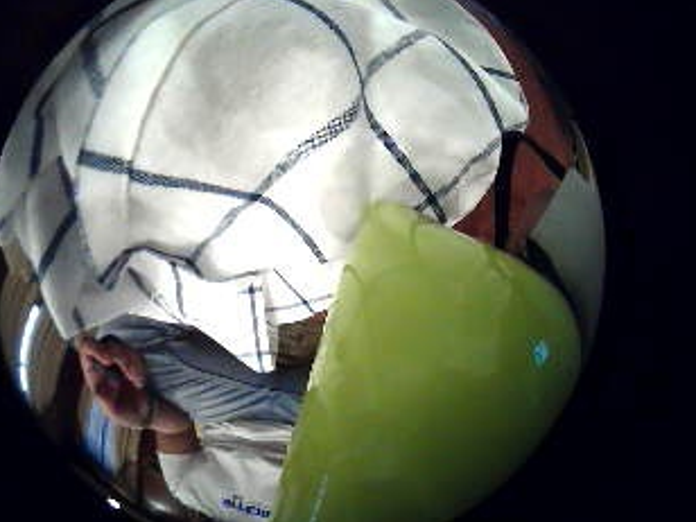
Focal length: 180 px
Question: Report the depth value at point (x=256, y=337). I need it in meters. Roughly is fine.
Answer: 0.12 m

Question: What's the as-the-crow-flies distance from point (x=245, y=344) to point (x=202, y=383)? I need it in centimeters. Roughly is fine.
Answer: 28 cm

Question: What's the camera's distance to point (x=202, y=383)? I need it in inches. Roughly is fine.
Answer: 9 in

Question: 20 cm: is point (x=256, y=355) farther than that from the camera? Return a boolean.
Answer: false

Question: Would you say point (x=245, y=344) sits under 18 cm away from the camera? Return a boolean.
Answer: true

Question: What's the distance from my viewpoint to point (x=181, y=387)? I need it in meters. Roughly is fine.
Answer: 0.18 m

